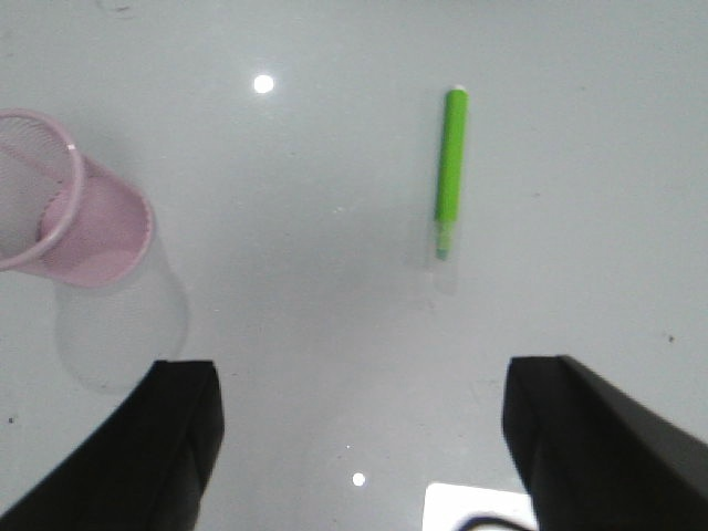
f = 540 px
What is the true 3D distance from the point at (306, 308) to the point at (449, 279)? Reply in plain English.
The distance separating the point at (306, 308) and the point at (449, 279) is roughly 9.7 cm.
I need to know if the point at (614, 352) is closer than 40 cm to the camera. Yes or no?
Yes.
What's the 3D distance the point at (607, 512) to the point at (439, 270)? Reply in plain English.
distance from the point at (607, 512) to the point at (439, 270) is roughly 28.9 cm
